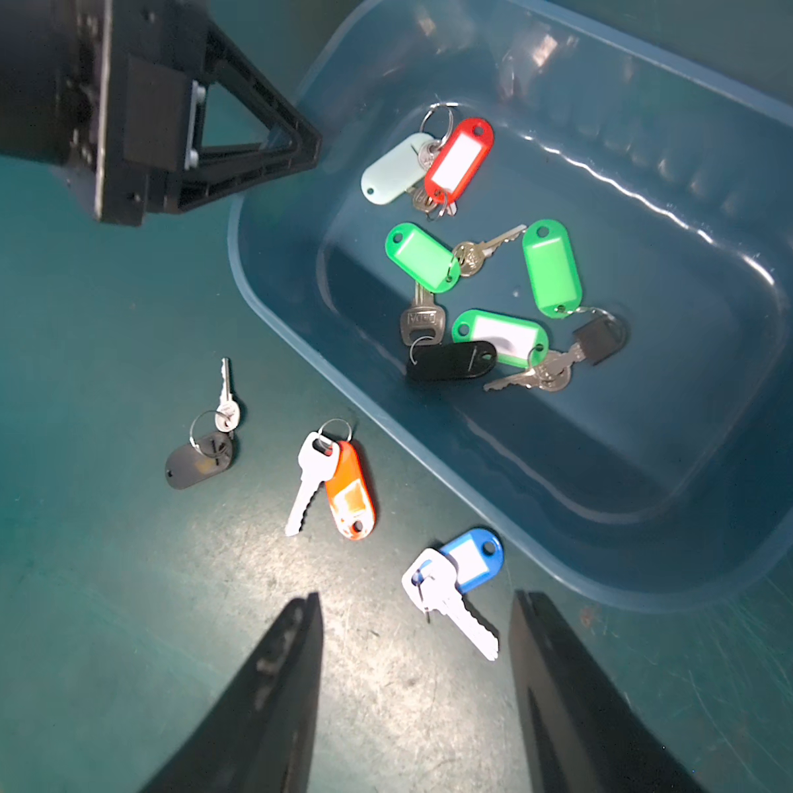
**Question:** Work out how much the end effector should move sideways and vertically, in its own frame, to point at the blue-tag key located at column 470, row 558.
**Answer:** The sideways and vertical offset from the gripper's axis to the blue-tag key located at column 470, row 558 is 2.7 cm to the right and 8.0 cm down.

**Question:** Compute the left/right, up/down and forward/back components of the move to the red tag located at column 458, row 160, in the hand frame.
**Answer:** That's 2.4 cm to the right, 8.1 cm up and 20.8 cm forward.

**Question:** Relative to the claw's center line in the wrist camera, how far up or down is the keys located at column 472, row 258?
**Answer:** Looks like 3.7 cm up.

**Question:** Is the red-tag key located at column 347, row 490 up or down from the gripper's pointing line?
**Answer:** To aim directly at the red-tag key located at column 347, row 490, the end effector must shift, in its own frame, down.

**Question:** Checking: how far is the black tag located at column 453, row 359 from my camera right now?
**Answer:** Depth: 22.8 cm.

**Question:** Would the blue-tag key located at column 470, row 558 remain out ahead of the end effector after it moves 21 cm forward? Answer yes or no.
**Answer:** No.

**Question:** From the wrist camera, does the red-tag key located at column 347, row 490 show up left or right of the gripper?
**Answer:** Left.

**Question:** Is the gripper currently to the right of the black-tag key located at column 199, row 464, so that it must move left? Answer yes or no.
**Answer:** Yes.

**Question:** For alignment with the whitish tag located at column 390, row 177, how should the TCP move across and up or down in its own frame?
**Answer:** The move is 1.4 cm to the left and 7.3 cm up.

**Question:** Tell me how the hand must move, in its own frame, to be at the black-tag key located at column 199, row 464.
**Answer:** The hand-frame displacement from the fingertips to the black-tag key located at column 199, row 464 is 12.7 cm to the left, 7.0 cm down and 15.3 cm forward.

